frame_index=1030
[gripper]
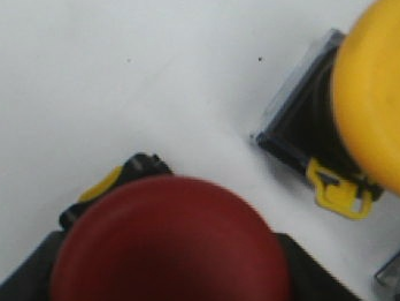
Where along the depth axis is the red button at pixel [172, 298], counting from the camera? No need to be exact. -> 4 inches
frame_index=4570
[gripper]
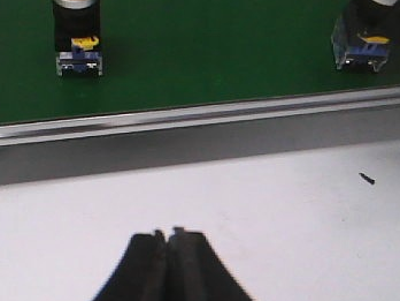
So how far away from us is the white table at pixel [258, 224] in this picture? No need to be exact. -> 16 inches
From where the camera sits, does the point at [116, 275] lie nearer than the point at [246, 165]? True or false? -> True
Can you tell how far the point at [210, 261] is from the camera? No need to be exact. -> 4 inches
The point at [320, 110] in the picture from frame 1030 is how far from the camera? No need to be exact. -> 5 inches
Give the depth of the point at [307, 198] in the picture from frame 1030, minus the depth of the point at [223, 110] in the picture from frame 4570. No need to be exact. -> -8 inches
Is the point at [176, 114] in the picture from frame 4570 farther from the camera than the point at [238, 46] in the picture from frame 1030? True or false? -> True
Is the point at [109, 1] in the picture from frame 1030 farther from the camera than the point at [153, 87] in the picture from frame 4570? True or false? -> False
